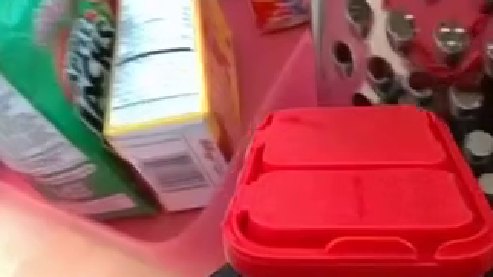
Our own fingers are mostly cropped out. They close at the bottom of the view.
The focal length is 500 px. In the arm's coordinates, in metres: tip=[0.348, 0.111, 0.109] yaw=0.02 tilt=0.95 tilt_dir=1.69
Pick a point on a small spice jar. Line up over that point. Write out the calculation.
Small spice jar: at (357, 234)
Where the gripper would land: (350, 270)
Error right in the image ~ 0.003 m
Error up in the image ~ -0.009 m, ignoring height (the point only appears above the landing spot because of the viewpoint)
Image right, in the arm's axes = (cos(yaw), sin(yaw)) = (cos(0.02), sin(0.02)) = (1.000, 0.020)
Image up, in the arm's axes = (-sin(yaw), cos(yaw)) = (-0.020, 1.000)
Move = error right * image right + error up * image up = 0.003 * (1.000, 0.020) + (-0.009) * (-0.020, 1.000) = (0.003, -0.009) m
Target = tip + move = (0.348, 0.111) + (0.003, -0.009) = (0.351, 0.102) m
Length of the move = sqrt(0.003**2 + (-0.009)**2) = 0.009 m
Lined up already (within 0.02 m)? 0.009 < 0.02, so yes
